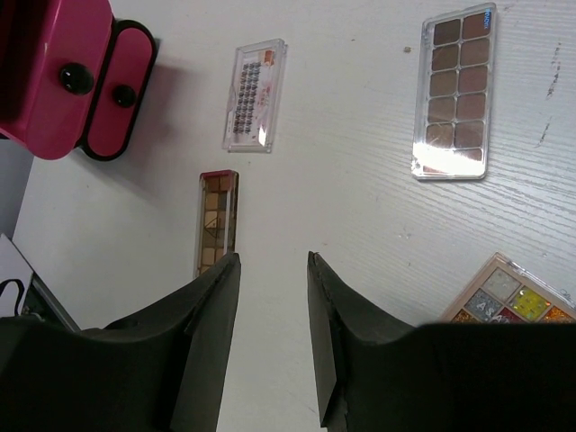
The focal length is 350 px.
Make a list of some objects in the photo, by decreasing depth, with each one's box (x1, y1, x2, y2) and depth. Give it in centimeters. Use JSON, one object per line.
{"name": "brown eyeshadow palette", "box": [197, 170, 239, 275], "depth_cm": 40.2}
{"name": "glitter eyeshadow palette", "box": [223, 40, 287, 153], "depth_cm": 38.8}
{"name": "pink storage box", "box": [0, 0, 158, 160], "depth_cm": 35.5}
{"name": "glitter eyeshadow palette", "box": [412, 4, 497, 180], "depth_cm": 27.0}
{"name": "brown eyeshadow palette", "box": [441, 254, 576, 323], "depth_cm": 24.1}

